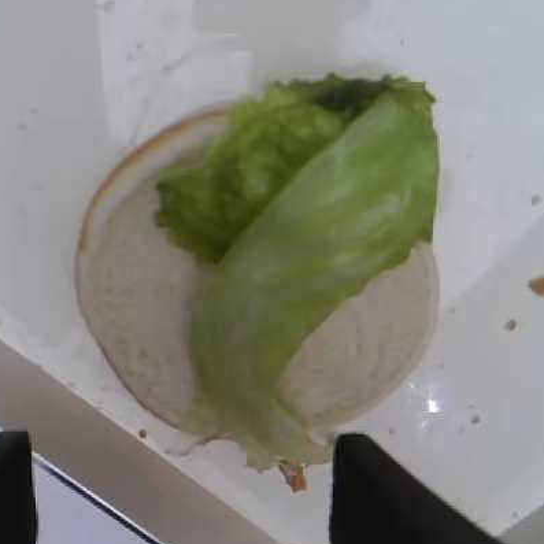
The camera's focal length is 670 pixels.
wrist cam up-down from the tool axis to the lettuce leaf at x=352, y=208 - Up by 40 mm
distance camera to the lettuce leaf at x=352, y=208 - 143 mm
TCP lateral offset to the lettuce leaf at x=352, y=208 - Right by 36 mm
